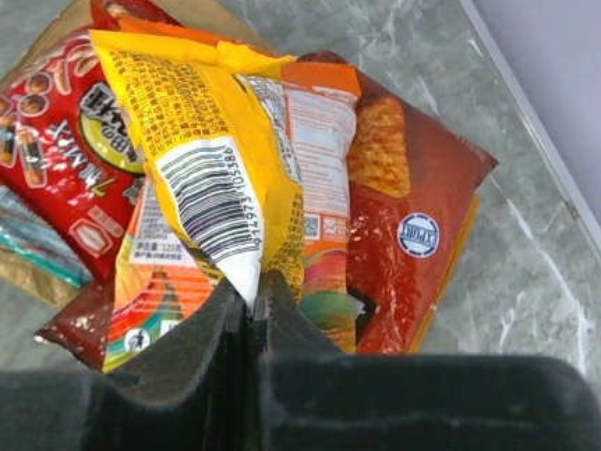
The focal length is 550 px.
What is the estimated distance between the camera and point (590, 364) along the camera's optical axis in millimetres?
370

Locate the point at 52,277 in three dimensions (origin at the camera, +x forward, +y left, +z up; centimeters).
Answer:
(29.6, 13.7, -2.9)

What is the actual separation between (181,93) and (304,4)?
305mm

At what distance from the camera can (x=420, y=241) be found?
0.969 ft

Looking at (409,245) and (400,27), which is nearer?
(409,245)

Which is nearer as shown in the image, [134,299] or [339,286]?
[134,299]

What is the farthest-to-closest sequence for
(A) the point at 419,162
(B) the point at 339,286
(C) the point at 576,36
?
1. (C) the point at 576,36
2. (A) the point at 419,162
3. (B) the point at 339,286

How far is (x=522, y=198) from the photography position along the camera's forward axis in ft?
1.293

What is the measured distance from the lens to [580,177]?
0.431 meters

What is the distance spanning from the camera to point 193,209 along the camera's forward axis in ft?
0.414

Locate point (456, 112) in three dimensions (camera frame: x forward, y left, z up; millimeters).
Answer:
(405, -114, 83)

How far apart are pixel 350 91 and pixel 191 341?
8.86 inches

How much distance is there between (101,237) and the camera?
0.836ft

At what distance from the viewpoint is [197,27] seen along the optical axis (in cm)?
33.7

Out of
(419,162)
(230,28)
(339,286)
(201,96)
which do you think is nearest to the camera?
(201,96)

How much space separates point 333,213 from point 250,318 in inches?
6.20

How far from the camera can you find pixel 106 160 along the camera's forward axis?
24.5 centimetres

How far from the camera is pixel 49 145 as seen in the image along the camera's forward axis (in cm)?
23.7

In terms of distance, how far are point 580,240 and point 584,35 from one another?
0.479 ft

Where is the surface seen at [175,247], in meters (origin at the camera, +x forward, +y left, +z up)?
(0.227, 0.052, -0.009)

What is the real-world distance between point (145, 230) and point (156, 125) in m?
0.100

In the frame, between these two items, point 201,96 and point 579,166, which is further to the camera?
point 579,166
